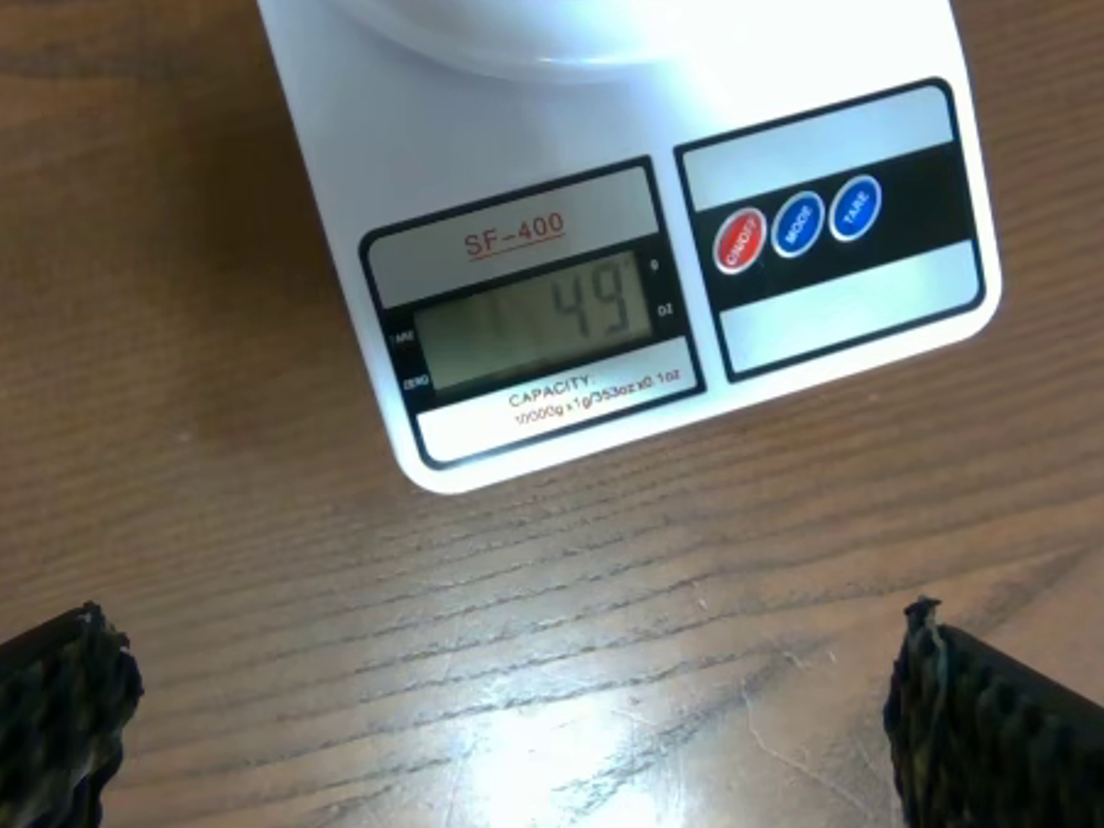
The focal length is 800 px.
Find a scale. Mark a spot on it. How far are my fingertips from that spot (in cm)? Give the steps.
Where the fingertips would meet: at (509, 670), depth ≈ 9.5 cm
Scale: at (649, 177), depth ≈ 17.6 cm
Forward = object depth - fingertip depth = 17.6 - 9.5 = 8.1 cm
Right of the fingertips ≈ 3.0 cm
Down from the fingertips ≈ -8.1 cm
Total distance = √(forward² + right² + down²) = √(8.1² + 3.0² + (-8.1)²) = 11.8 cm
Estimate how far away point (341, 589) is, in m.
0.192
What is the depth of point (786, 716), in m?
0.202
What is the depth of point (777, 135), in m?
0.179
